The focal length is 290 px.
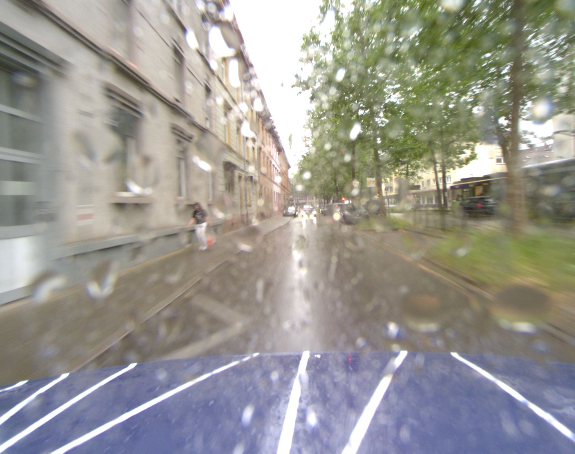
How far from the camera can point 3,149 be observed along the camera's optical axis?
16.2 ft

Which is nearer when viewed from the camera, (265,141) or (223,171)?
(223,171)

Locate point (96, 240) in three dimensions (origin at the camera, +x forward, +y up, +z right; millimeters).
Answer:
(6137, -251, -3827)

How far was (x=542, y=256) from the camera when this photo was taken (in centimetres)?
491

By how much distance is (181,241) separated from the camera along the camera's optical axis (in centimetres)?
988

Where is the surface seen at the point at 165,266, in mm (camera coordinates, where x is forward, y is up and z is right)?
(7987, -1024, -3191)

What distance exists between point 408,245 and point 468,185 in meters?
21.4

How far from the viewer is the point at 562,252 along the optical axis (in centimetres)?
479

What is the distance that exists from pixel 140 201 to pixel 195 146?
14.7ft

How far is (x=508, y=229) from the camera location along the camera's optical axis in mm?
5245

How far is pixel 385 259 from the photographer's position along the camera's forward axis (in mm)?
7789

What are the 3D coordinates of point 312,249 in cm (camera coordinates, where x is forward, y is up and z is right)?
(1037, -78, 92)

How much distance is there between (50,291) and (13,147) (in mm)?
2439

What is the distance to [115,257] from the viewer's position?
6.66 metres

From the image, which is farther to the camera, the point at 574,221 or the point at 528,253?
the point at 574,221

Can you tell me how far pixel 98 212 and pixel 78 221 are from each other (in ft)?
1.66

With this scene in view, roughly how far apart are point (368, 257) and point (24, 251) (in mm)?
7307

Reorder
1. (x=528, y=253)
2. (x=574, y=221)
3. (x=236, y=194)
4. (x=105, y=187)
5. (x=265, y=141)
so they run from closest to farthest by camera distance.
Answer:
(x=528, y=253) → (x=105, y=187) → (x=574, y=221) → (x=236, y=194) → (x=265, y=141)

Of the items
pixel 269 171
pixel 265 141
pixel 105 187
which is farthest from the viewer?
pixel 269 171

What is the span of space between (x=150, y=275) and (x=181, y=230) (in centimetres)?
305

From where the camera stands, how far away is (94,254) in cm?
593

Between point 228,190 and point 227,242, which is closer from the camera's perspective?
point 227,242

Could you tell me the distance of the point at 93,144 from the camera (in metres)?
6.11
